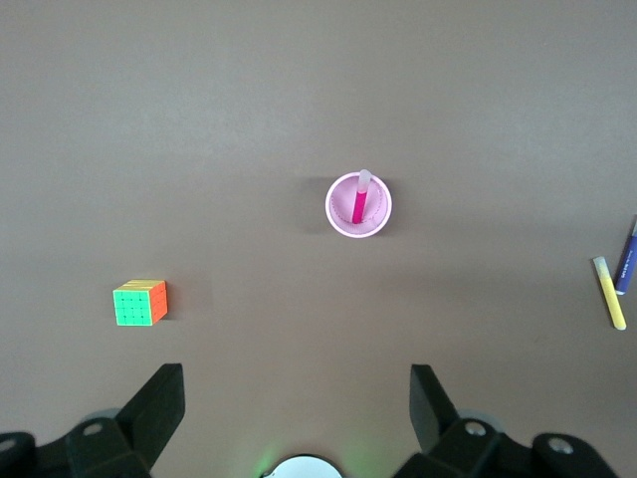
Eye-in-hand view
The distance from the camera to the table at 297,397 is 697 mm.
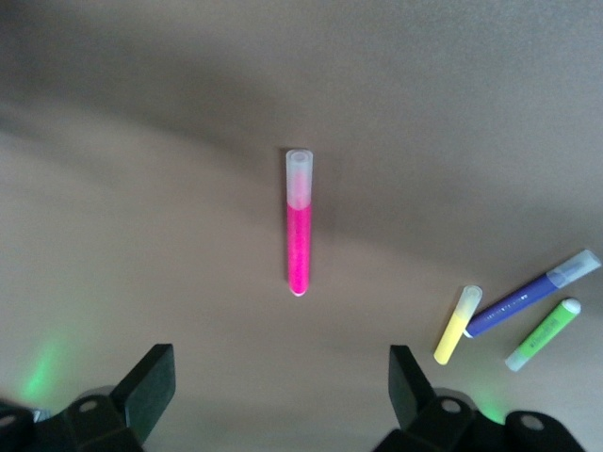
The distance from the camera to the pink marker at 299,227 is 243 mm.
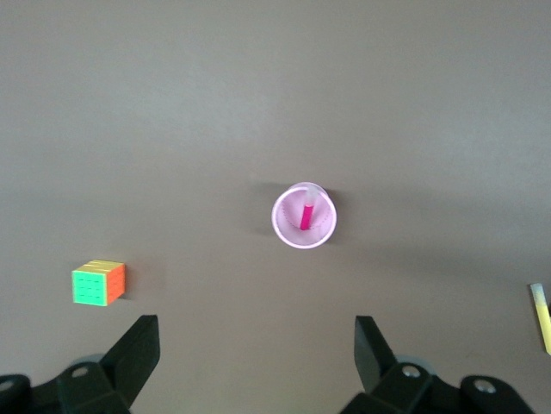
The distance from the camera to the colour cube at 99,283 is 572 mm.
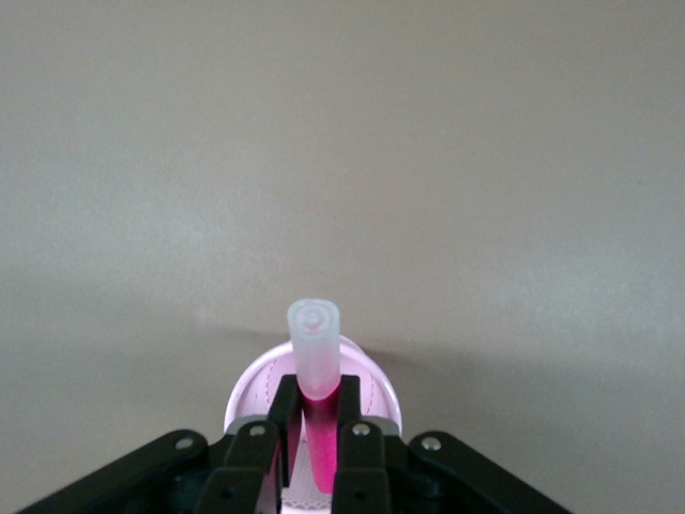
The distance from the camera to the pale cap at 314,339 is 132 mm.
